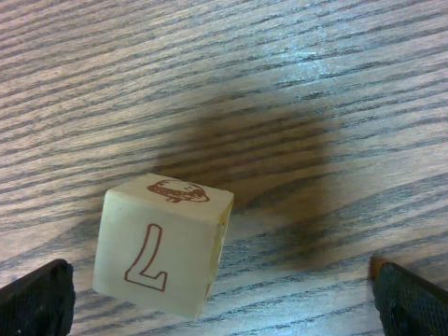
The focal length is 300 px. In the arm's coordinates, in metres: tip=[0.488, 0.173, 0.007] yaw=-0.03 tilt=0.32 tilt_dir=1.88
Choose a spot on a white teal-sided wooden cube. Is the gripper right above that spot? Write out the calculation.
White teal-sided wooden cube: at (165, 214)
Spot straight below the gripper: (233, 262)
Gap right in the image ~ -0.014 m
Gap up in the image ~ 0.026 m
Image right, in the arm's axes = (cos(yaw), sin(yaw)) = (cos(-0.03), sin(-0.03)) = (1.000, -0.030)
Image up, in the arm's axes = (-sin(yaw), cos(yaw)) = (0.030, 1.000)
Move = gap right * image right + gap up * image up = -0.014 * (1.000, -0.030) + 0.026 * (0.030, 1.000) = (-0.013, 0.026) m
Goal = tip + move = (0.488, 0.173) + (-0.013, 0.026) = (0.475, 0.199) m
Length of the move = sqrt((-0.013)**2 + 0.026**2) = 0.029 m
Lined up (within 0.02 m)? 0.029 >= 0.02, so no
